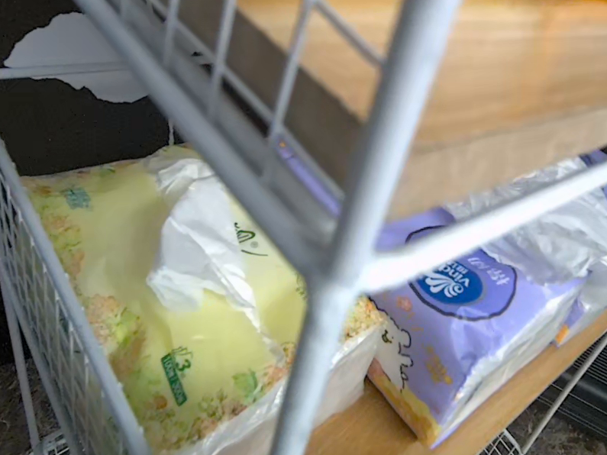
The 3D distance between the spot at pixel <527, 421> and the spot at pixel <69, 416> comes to 47 cm.
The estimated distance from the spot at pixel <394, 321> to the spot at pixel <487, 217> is 14 cm.
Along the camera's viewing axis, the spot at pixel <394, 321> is 19 cm out.
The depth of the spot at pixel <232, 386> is 16 cm.
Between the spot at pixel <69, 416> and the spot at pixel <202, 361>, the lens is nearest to the spot at pixel <202, 361>.
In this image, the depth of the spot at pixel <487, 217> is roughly 6 cm.
